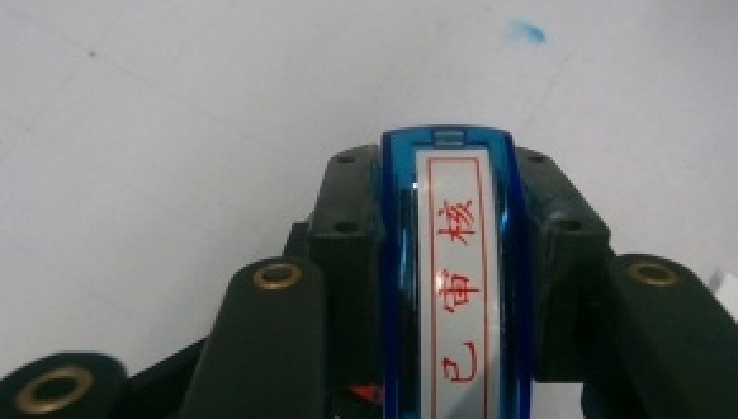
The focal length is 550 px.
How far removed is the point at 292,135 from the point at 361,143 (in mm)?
21

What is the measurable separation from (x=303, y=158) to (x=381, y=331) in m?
0.089

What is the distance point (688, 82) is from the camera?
0.165 metres

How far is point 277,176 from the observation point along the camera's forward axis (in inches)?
6.46

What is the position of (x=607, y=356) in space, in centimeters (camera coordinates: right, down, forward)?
(3.4, 2.1, 7.6)

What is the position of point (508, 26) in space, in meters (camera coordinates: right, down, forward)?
(0.045, -0.058, 0.174)

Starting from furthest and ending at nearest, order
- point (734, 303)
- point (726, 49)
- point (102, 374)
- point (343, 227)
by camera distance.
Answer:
point (726, 49) > point (734, 303) > point (343, 227) > point (102, 374)

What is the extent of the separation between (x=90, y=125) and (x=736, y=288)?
0.194m

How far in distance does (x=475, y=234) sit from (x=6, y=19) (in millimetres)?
177

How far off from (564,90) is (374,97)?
58 mm

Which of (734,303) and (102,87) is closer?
(734,303)

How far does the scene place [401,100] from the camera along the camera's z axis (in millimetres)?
169

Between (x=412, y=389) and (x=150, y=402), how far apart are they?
0.128ft

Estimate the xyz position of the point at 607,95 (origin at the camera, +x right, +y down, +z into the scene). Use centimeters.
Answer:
(7.3, -3.5, 16.5)

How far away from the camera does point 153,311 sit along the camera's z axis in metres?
0.155

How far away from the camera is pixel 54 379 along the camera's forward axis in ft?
0.208

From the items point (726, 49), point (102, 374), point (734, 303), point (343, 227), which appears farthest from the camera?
point (726, 49)

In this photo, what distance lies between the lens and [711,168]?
0.511 feet

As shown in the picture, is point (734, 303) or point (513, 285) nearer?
point (513, 285)

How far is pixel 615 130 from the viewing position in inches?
6.36

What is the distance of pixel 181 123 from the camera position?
0.171m

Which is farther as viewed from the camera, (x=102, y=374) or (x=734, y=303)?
(x=734, y=303)

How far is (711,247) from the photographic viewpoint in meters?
0.149
